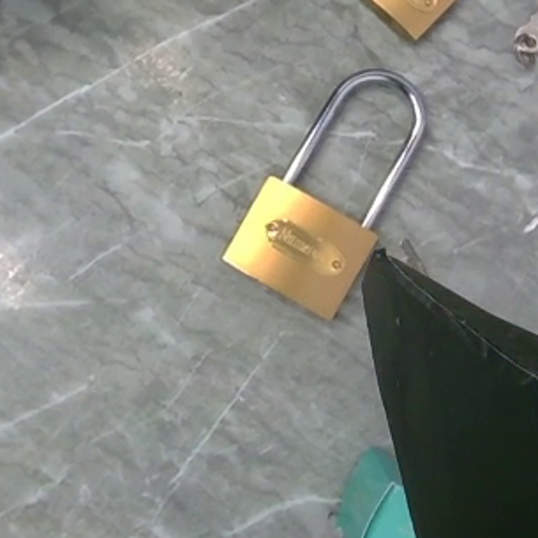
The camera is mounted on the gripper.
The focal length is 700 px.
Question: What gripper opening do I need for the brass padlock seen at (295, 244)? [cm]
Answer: About 5 centimeters.

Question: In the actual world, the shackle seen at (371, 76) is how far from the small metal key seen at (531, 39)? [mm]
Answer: Roughly 78 millimeters in a straight line.

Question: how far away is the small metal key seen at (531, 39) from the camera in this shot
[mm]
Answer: Its depth is about 321 millimeters.

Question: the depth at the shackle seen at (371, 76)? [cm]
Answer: Maybe 32 centimeters.

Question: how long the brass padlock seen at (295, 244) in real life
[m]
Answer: Approximately 0.11 meters.

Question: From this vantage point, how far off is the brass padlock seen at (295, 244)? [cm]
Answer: 31 centimeters from the camera.

